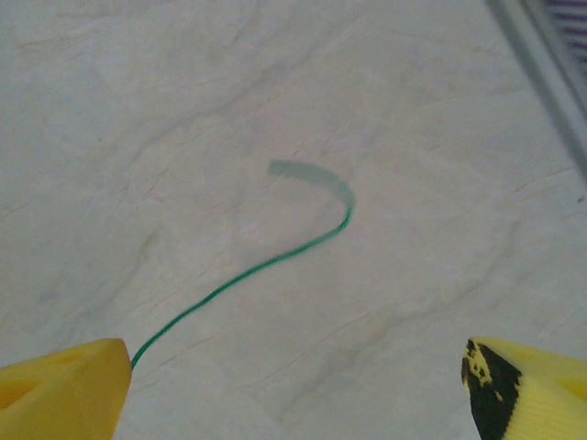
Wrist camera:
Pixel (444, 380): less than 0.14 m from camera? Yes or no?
No
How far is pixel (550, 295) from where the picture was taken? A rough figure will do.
0.19 m
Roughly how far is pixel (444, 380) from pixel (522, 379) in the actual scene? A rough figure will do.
0.14 m
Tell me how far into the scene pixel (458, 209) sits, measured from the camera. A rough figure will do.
0.20 m
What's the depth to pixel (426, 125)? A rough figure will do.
0.21 m
